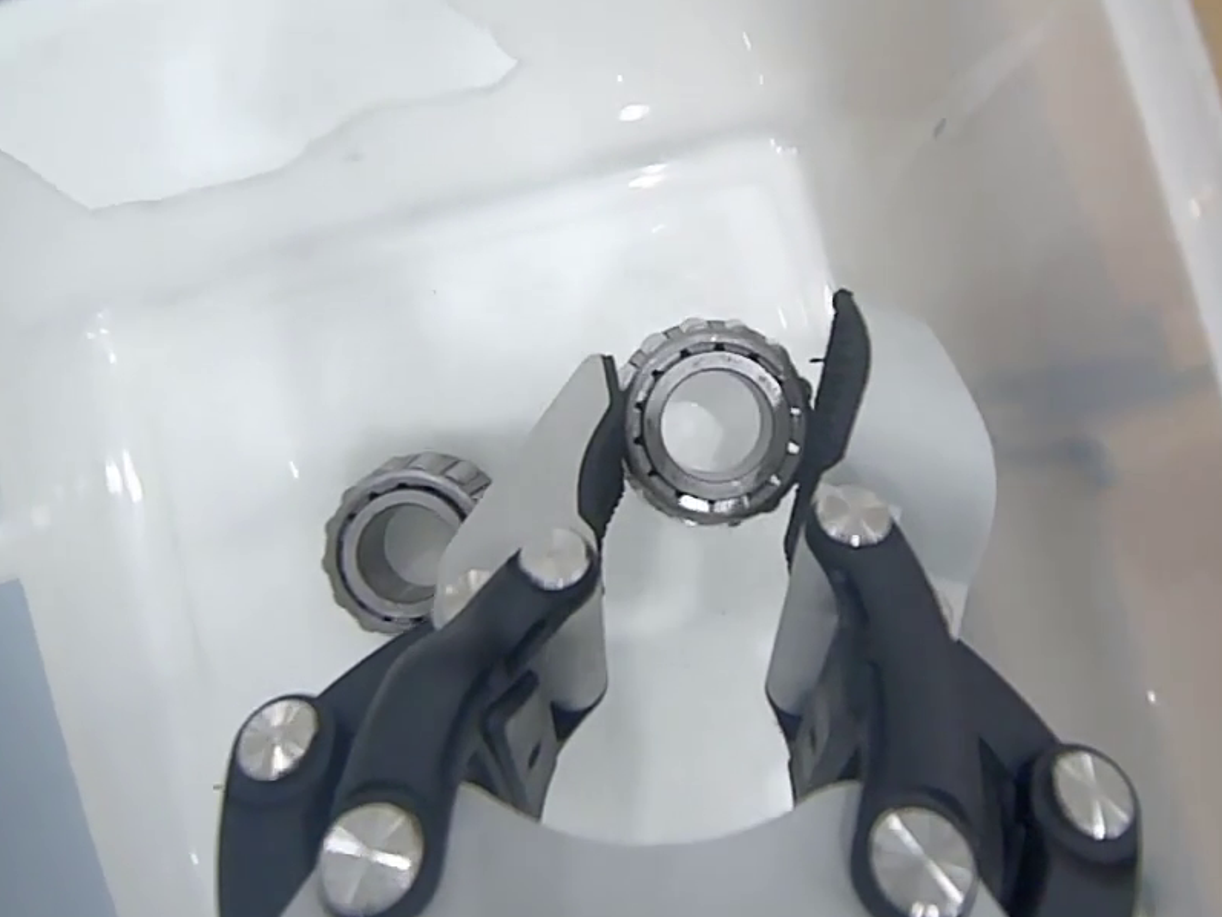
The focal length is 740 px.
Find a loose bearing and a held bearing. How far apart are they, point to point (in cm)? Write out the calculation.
Loose bearing: at (400, 506), depth ≈ 15.1 cm
Held bearing: at (712, 494), depth ≈ 12.3 cm
Difference in the image plane ≈ 6.3 cm
Depth difference = 15.1 - 12.3 = 2.8 cm
Total distance = √(difference in the image plane² + depth difference²) = √(6.3² + 2.8²) = 6.9 cm
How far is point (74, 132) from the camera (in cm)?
10.6
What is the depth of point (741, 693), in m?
0.164
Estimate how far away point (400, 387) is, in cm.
16.6
